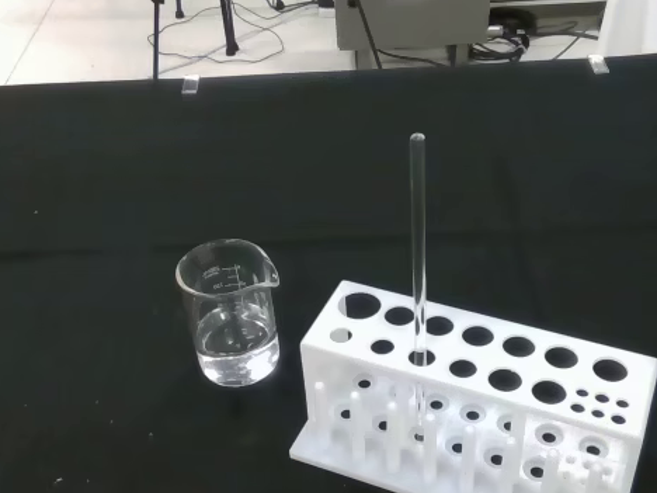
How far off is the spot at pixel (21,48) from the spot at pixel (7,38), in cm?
10.2 centimeters
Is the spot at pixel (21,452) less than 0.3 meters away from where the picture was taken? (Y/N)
N
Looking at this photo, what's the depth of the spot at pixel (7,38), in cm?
294.8 centimeters
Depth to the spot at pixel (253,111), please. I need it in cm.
100.8 centimeters
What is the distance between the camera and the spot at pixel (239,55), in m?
2.784 meters
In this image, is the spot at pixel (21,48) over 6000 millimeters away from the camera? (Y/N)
N
